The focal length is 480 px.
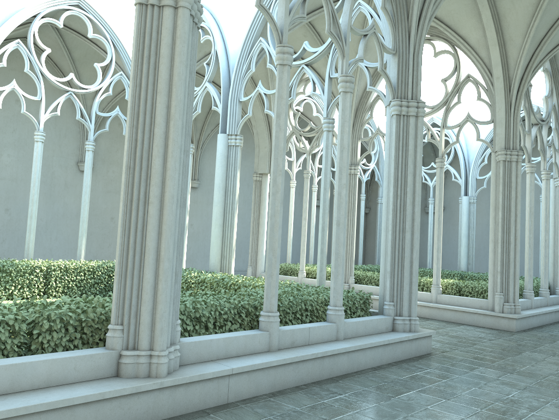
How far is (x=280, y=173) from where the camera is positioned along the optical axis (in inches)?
231

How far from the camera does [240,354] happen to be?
17.6ft

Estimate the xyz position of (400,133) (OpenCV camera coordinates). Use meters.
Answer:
(1.97, -1.24, 7.86)

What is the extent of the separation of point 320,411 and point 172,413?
142cm

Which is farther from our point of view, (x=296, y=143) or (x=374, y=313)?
(x=296, y=143)

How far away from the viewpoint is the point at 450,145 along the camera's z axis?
1243 cm

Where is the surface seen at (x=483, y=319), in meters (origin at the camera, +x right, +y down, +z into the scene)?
(4.67, 2.50, 11.06)

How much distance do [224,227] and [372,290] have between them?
498 cm

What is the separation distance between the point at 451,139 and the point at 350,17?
15693 mm

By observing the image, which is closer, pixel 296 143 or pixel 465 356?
pixel 465 356

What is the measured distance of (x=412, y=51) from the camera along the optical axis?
799 cm

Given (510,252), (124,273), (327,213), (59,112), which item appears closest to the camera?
(124,273)

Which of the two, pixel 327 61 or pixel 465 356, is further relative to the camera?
pixel 327 61

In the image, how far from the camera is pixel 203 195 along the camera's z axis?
20612 mm

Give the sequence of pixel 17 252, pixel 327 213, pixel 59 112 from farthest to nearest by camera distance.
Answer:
pixel 17 252 > pixel 59 112 > pixel 327 213

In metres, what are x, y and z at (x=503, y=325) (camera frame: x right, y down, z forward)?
(4.98, 2.55, 10.75)

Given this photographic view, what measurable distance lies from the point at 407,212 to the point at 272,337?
10.9ft

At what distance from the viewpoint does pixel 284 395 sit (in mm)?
5222

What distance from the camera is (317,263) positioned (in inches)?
357

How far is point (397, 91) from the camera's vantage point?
7961 mm

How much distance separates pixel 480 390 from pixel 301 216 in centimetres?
1931

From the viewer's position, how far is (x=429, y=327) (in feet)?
34.6

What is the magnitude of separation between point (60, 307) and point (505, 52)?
10.7 meters
